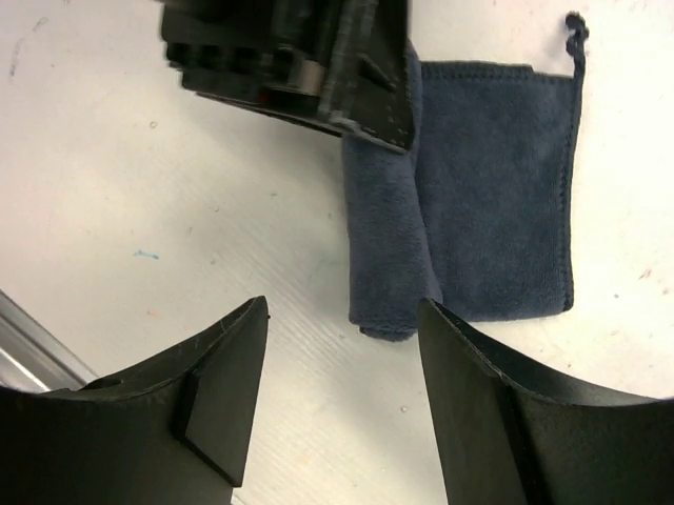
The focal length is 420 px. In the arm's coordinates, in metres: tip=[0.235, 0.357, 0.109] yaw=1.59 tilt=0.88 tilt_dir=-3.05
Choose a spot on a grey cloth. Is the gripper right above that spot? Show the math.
Grey cloth: at (457, 221)
Spot straight below the gripper: (354, 293)
Offset right in the image ≈ 0.057 m
Offset up in the image ≈ 0.039 m
Image right, in the arm's axes = (cos(yaw), sin(yaw)) = (cos(1.59), sin(1.59)) = (-0.019, 1.000)
Image up, in the arm's axes = (-sin(yaw), cos(yaw)) = (-1.000, -0.019)
Move = offset right * image right + offset up * image up = 0.057 * (-0.019, 1.000) + 0.039 * (-1.000, -0.019) = (-0.040, 0.056) m
Goal = tip + move = (0.235, 0.357) + (-0.040, 0.056) = (0.195, 0.413) m
Distance to move = sqrt((-0.040)^2 + 0.056^2) = 0.069 m
Lined up (within 0.02 m)? 0.069 >= 0.02, so no
